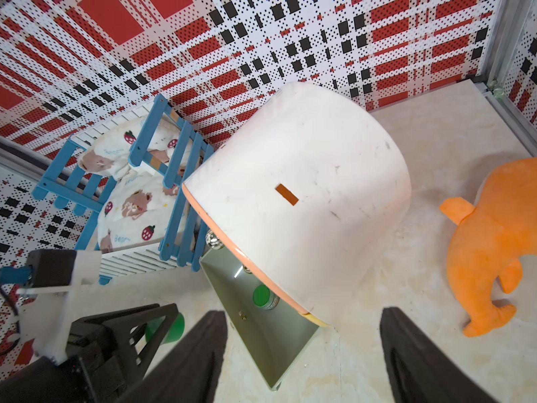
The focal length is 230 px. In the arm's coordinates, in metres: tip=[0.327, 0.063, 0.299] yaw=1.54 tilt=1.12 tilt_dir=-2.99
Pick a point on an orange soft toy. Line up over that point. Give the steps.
Orange soft toy: pixel (536, 212)
Going straight down, the gripper lands at: (371, 360)
Offset right in the picture ≈ 0.212 m
Offset up in the picture ≈ 0.127 m
Picture right, in the arm's axes = (cos(yaw), sin(yaw)) = (cos(1.54), sin(1.54)) = (0.031, 1.000)
Picture up, in the arm's axes = (-sin(yaw), cos(yaw)) = (-1.000, 0.031)
Move = offset right * picture right + offset up * picture up = 0.212 * (0.031, 1.000) + 0.127 * (-1.000, 0.031) = (-0.120, 0.216) m
Goal = tip + move = (0.327, 0.063) + (-0.120, 0.216) = (0.207, 0.279) m
Length of the move = sqrt((-0.120)^2 + 0.216^2) = 0.247 m
Already lined up (within 0.02 m)? 0.247 >= 0.02, so no
